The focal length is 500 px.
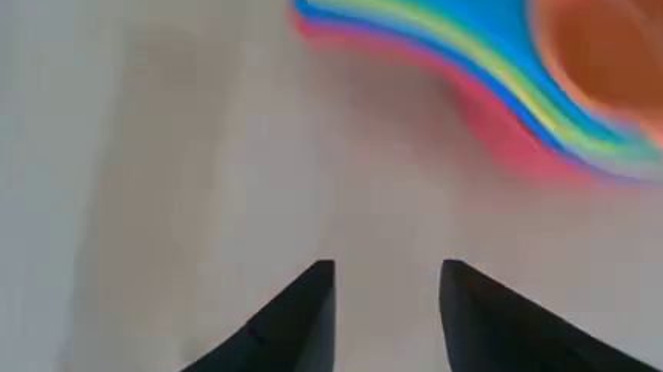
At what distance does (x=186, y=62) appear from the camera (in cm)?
19.0

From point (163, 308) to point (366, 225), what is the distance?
79mm

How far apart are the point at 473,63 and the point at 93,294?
0.494 feet

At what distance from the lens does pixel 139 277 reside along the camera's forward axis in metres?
0.180

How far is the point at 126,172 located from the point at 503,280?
0.144 metres

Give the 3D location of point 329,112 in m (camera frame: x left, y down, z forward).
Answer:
(0.000, -0.027, 0.189)

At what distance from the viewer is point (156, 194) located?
0.602 ft

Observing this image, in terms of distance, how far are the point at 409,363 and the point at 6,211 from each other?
156mm

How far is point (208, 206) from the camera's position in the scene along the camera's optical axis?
183 millimetres

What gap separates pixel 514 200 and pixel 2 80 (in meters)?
0.197

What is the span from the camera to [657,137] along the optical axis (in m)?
0.138

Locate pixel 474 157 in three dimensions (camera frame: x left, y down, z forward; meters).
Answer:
(-0.054, -0.011, 0.188)

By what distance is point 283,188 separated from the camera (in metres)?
0.184

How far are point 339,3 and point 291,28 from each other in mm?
49

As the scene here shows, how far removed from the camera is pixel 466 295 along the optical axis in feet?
0.278

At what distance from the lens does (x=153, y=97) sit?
0.188 metres

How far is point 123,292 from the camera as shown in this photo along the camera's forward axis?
17.9cm

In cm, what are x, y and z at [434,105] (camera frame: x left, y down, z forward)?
(-3.9, -3.1, 19.0)
